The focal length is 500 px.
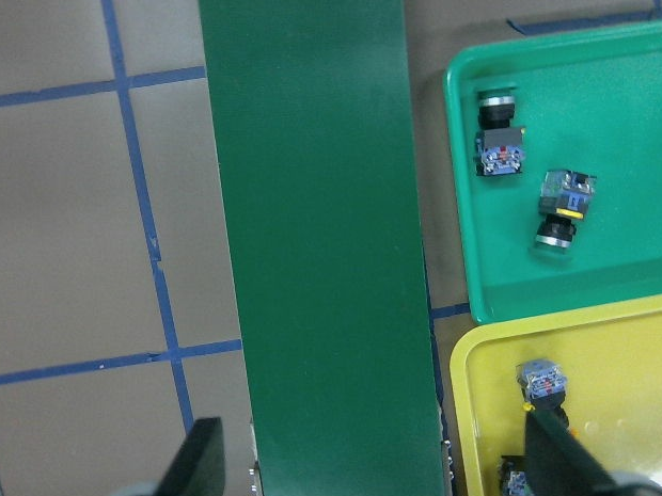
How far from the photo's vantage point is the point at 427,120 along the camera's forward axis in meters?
0.45

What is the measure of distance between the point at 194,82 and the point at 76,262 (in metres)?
0.19

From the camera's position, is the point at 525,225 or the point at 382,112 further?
the point at 525,225

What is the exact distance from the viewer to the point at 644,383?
0.48 meters

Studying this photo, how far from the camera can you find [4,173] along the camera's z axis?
1.440 ft

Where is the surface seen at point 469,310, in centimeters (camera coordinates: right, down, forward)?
(13.0, 5.9, 46.8)

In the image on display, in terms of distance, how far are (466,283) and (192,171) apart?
270 millimetres

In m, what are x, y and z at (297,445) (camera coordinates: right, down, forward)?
(-0.027, 0.160, 0.403)

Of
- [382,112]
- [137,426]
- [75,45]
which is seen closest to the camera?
[382,112]

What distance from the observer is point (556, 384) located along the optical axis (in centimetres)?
44.7

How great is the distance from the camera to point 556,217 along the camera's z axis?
43.2cm

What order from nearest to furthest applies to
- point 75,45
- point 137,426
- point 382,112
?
point 382,112 → point 75,45 → point 137,426

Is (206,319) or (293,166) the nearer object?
(293,166)

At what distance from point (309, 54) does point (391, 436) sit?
1.007ft

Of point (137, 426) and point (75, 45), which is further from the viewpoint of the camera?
point (137, 426)

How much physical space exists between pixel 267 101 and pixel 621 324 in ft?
1.27

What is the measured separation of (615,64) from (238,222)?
0.36 metres

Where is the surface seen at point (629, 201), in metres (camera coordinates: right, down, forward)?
(0.278, -0.044, 0.459)

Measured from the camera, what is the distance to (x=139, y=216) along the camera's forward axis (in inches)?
17.56

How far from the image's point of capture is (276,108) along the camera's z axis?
0.37 metres

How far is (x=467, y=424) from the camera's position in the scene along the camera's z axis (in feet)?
1.48

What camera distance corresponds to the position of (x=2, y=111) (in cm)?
43.2

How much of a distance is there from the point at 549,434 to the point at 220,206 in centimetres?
36.5
